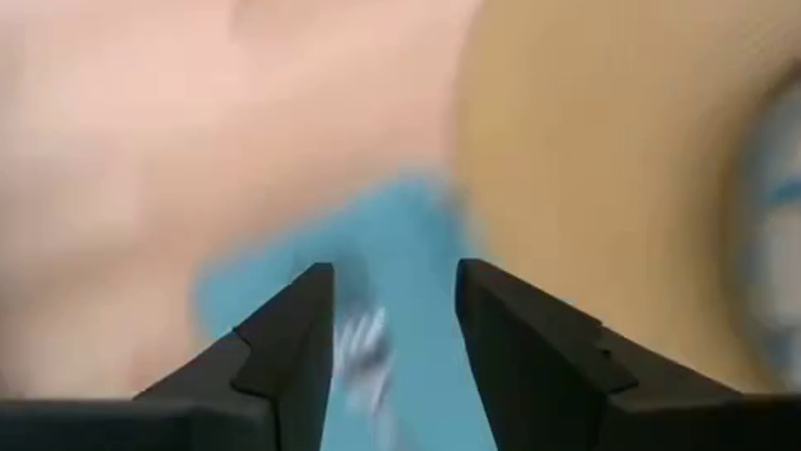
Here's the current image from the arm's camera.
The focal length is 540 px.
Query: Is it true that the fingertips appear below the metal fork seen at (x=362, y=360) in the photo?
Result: no
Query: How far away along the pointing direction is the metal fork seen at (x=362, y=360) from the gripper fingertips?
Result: 10.2 centimetres
